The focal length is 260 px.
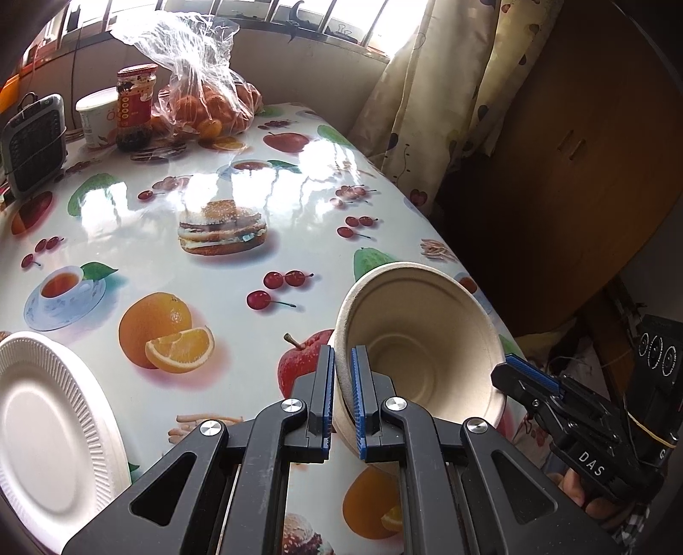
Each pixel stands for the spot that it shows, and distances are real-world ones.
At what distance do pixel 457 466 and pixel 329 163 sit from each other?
0.421 m

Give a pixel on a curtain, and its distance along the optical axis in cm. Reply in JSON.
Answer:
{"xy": [427, 127], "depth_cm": 48.2}

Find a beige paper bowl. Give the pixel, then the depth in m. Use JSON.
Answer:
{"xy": [427, 333], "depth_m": 0.186}

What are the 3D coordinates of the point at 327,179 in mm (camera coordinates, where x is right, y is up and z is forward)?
(-18, 157, 363)

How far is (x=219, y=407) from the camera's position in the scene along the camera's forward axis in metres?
0.152

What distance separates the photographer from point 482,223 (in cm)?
87.2

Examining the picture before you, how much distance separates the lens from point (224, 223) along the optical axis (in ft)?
0.817

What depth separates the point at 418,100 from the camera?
448mm

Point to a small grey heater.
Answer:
(31, 144)

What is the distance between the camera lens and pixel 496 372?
0.144 metres

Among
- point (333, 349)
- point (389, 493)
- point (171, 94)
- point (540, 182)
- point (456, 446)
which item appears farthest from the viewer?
point (540, 182)

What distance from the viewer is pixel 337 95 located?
606 millimetres

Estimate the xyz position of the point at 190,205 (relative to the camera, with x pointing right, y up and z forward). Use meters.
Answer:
(-0.164, 0.089, 0.246)

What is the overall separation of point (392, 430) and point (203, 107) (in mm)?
456

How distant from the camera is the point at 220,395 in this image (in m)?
0.157

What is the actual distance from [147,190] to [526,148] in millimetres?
1051

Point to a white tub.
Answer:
(96, 115)

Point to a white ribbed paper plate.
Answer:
(43,427)

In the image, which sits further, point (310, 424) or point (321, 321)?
point (321, 321)

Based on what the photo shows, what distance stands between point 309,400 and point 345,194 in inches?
12.56

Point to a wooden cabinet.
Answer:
(576,170)

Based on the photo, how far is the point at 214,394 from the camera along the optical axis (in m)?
0.156

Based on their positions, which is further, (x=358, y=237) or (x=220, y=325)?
(x=358, y=237)
